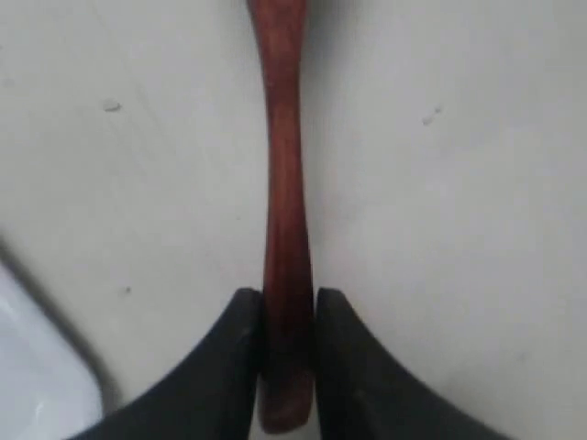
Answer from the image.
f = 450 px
**What depth would a depth sensor at the camera report for point (38, 393)?**
It's roughly 13.7 cm from the lens.

**I want to know how far point (510, 33) is from the camera.**
Looks like 16.8 cm.

**What is the depth value of point (296, 243)?**
About 10.4 cm.

**point (534, 45) further from lens than point (306, 245)**
Yes

